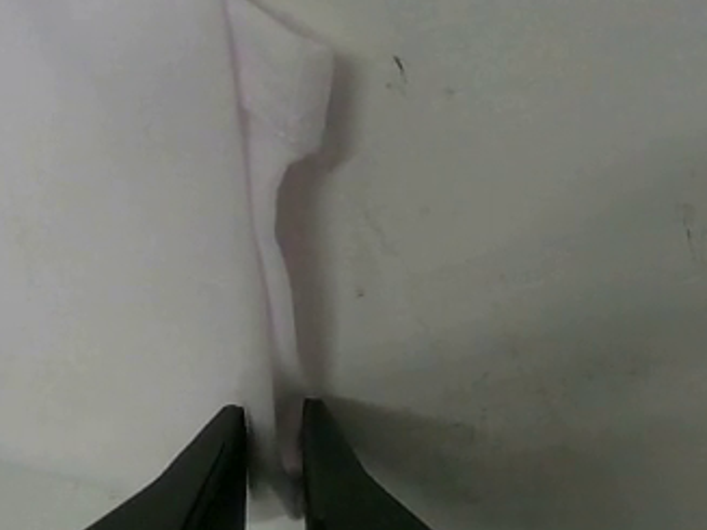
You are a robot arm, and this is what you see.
### Which has the larger distance to the camera, the point at <649, 120> or the point at <70, 524>?
[A] the point at <70, 524>
[B] the point at <649, 120>
[A]

### Depth check: is the point at <377, 353> in front of the point at <44, 180> from the camera's point of view?
[A] Yes
[B] No
[A]

### Estimate, in the real 3D scene, the distance from the point at <44, 180> to the point at <377, 353>.
[A] 9.2 centimeters
[B] 17.0 centimeters
[A]

### Checking: how far is the point at <444, 126> from my camera right now?
[A] 2.7 centimeters
[B] 5.7 centimeters
[C] 12.2 centimeters
[D] 26.3 centimeters
[C]

### Give me the range from the camera to the point at <589, 24>.
[A] 10.8 centimeters
[B] 19.5 centimeters
[A]

### camera to the point at <16, 236> distance pls
[A] 103.2 centimeters
[B] 59.3 centimeters
[C] 19.6 centimeters
[D] 34.1 centimeters
[C]

### How far would I have to move to get from the point at <649, 120> to the point at <589, 24> in a straight line, in cm?
1.4 centimeters.

